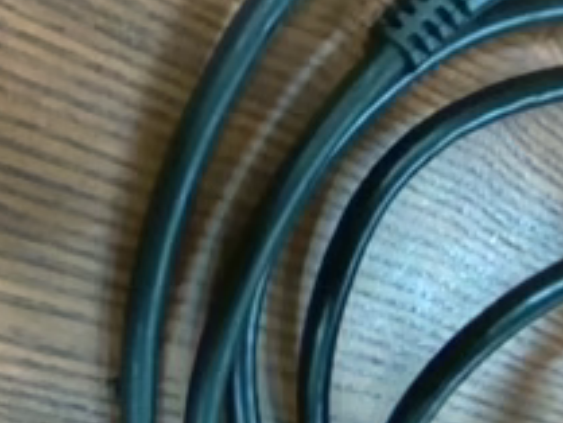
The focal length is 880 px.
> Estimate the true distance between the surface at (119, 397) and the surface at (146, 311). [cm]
1.6 centimetres
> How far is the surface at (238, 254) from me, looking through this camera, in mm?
132 millimetres
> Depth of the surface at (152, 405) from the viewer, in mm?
131 millimetres
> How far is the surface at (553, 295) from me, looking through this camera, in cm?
14.3 centimetres
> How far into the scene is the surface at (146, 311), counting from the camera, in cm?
12.5 centimetres
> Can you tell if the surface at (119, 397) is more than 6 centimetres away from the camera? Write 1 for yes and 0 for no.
1
